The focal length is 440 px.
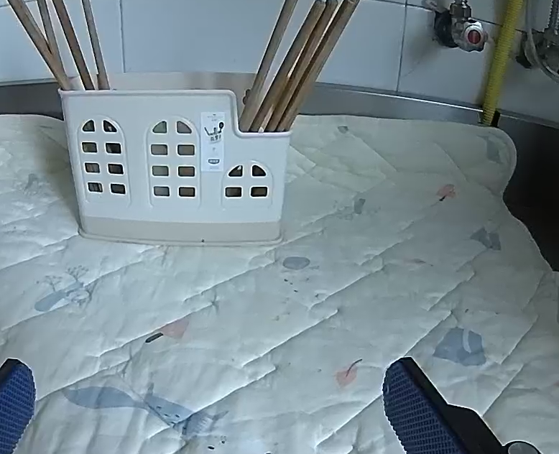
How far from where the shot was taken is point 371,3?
45.8 centimetres

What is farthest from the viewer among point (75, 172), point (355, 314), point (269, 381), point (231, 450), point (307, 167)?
point (307, 167)

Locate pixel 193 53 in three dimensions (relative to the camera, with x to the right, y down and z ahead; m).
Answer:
(-0.096, -0.206, 0.489)

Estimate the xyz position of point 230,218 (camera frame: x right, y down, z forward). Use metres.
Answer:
(-0.043, -0.008, 0.391)

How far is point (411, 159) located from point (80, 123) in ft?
1.214

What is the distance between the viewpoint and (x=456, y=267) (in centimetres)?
39.9

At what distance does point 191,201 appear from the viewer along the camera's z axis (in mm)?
377

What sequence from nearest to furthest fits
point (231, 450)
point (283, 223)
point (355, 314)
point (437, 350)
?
point (231, 450) → point (437, 350) → point (355, 314) → point (283, 223)

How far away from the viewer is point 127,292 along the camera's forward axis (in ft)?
1.087

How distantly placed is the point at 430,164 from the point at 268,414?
37.9cm

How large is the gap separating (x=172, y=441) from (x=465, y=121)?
0.472 meters

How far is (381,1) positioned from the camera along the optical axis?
457mm

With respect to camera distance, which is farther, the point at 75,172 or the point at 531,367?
the point at 75,172

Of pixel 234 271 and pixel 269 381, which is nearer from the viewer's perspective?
pixel 269 381

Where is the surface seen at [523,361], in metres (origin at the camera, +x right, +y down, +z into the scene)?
(0.193, 0.100, 0.295)

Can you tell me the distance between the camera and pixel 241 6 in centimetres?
46.2

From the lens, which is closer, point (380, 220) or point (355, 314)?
point (355, 314)

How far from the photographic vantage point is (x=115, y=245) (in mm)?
383

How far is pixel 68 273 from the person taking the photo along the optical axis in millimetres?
341

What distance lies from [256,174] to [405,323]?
0.173 metres

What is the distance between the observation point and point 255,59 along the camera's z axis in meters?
0.495

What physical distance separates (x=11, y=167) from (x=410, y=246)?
0.490 meters

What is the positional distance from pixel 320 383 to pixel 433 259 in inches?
7.63
